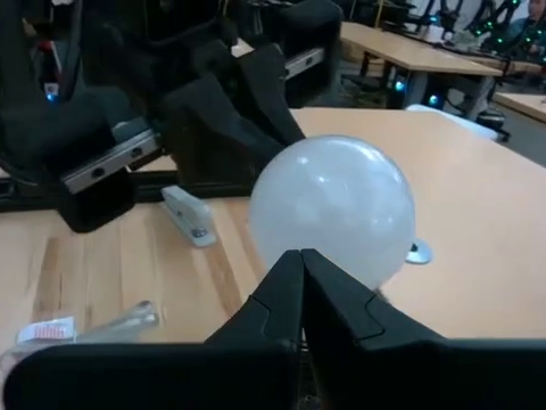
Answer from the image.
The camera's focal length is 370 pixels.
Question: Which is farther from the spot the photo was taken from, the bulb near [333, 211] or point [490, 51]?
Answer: Point [490, 51], I'd say.

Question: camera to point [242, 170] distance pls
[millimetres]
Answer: Estimated at 184 millimetres.

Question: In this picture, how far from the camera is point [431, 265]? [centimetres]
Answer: It's roughly 55.2 centimetres from the lens.

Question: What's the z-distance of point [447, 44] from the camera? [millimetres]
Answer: It's roughly 2826 millimetres from the lens.

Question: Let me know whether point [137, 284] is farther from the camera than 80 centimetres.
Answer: No.

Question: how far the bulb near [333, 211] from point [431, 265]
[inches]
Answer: Somewhere around 19.4 inches.

